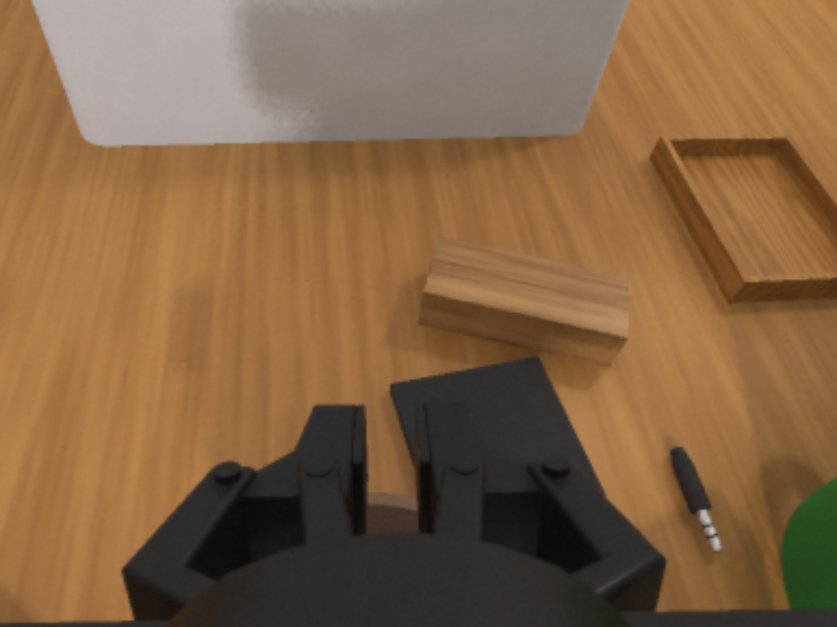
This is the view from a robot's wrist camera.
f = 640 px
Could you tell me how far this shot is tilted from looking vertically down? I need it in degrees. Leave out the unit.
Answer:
40
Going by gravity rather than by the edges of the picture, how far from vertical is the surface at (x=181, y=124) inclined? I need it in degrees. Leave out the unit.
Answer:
0
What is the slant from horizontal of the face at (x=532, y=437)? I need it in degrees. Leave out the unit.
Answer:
0
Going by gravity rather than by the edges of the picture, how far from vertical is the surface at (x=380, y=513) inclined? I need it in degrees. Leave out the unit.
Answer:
11
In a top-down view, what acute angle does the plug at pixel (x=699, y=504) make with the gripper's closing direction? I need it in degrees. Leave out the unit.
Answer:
84
